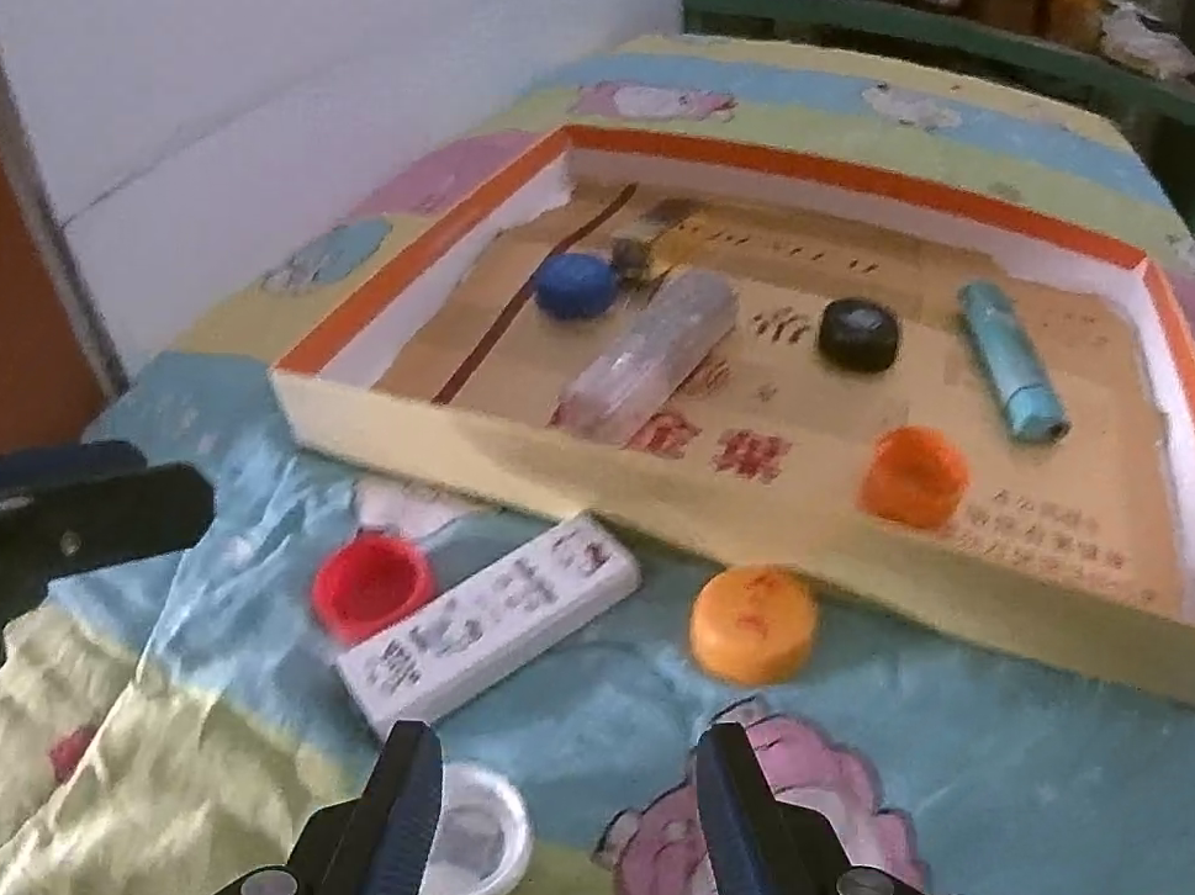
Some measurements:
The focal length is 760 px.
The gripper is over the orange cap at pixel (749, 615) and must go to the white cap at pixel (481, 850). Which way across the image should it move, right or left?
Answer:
left
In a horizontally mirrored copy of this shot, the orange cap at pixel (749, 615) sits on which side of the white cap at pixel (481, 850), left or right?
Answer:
left
